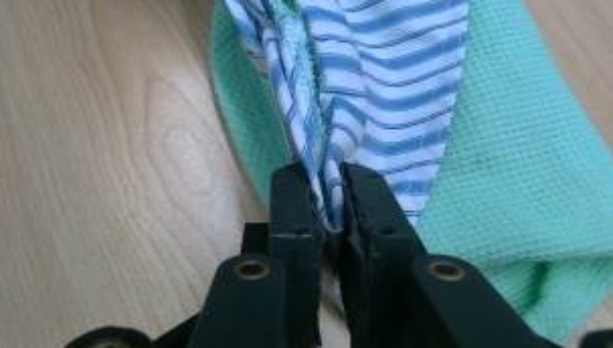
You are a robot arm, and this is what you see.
Prompt: Which of these two is further from the camera: the spot at pixel (340, 71), the spot at pixel (405, 98)?
Response: the spot at pixel (405, 98)

Prompt: what is distance of the spot at pixel (348, 112) to the camera
I need it in cm.
Response: 11.0 centimeters

Prompt: Please estimate how far the spot at pixel (476, 193) lies from the spot at pixel (57, 191). I need it in cm.
Response: 12.1 centimeters

